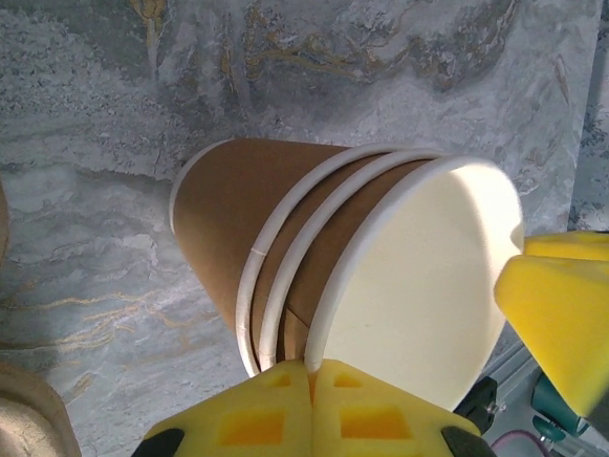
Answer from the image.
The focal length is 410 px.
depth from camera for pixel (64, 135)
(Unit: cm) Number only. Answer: 15
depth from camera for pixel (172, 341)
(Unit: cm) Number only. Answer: 20
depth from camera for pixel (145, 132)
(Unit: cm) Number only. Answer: 17
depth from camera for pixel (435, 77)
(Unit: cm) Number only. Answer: 26
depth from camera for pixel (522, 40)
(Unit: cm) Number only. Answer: 30
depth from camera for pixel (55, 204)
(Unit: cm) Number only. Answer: 16
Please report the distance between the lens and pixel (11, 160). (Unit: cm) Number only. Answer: 15
